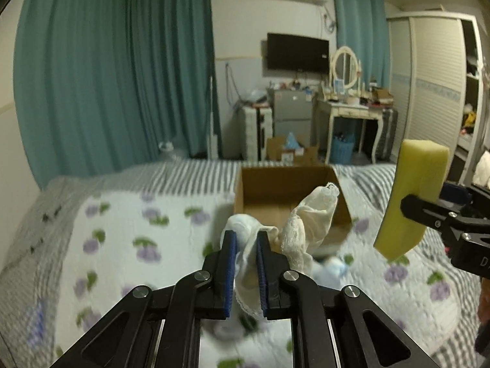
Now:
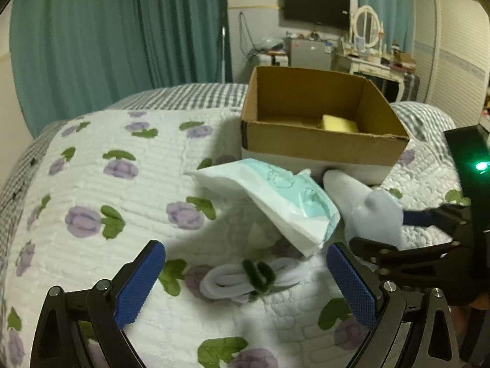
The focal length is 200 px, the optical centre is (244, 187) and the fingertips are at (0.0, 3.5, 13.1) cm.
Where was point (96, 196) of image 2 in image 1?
[137, 278]
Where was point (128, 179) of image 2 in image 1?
[156, 264]
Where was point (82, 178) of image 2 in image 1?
[122, 263]
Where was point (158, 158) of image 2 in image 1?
[173, 243]
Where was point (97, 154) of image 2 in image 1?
[126, 240]
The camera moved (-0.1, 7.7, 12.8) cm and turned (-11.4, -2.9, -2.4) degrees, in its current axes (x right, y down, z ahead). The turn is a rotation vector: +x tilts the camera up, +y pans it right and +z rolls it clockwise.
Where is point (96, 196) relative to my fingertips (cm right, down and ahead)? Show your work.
Same point in image 1: (137, 278)
Lens distortion: too large to triangulate
Estimated depth ≈ 18.4 cm
Right of the camera ≈ -17.0 cm
Down from the camera ≈ 1.1 cm
From the fingertips = (right, down, depth) - fingertips = (-17.0, 1.1, 18.4) - (0.0, 3.5, 13.1) = (-17.0, -2.4, 5.3) cm
Would the fingertips close on that exact spot? no
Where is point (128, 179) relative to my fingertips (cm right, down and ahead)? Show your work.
Same point in image 1: (156, 264)
Lens distortion: large, but it mostly cancels out here
Corrected for the turn = (156, 264) rotated by (11.4, 2.9, 2.4) degrees = (170, 217)
Parallax in x = 170 - 128 = 42 px
Pixels from centre = 170 - 244 = -74 px
Depth = (focal length * move right - pixels from centre * move ahead) / parallax = (200 * (-0.1) - (-74) * 12.8) / 42 = (-20 - (-947.2)) / 42 = 927.2 / 42 = 22.1 cm
Right of the camera ≈ -14.5 cm
Down from the camera ≈ -0.9 cm
From the fingertips = (right, down, depth) - fingertips = (-14.5, -0.9, 22.1) - (0.0, 3.5, 13.1) = (-14.5, -4.4, 9.0) cm
Would the fingertips close on that exact spot? no
